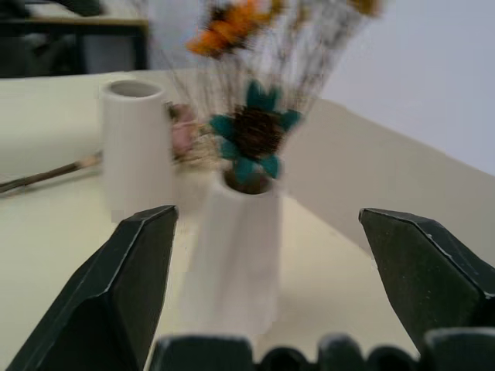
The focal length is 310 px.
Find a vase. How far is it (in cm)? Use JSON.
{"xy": [236, 256], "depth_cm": 19.2}
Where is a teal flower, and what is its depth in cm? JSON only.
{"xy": [257, 131], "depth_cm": 16.2}
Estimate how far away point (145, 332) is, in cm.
7.2
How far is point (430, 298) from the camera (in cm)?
7.0
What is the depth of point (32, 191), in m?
0.372
